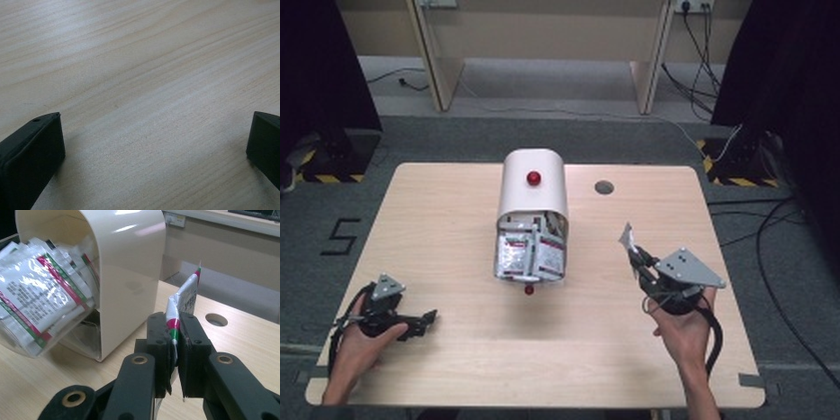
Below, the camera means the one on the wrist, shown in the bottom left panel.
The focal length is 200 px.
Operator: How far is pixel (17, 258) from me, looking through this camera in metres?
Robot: roughly 0.19 metres
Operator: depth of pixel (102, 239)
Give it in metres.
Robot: roughly 0.19 metres
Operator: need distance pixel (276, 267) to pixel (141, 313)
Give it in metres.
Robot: roughly 1.36 metres
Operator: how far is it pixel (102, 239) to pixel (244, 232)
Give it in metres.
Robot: roughly 1.42 metres
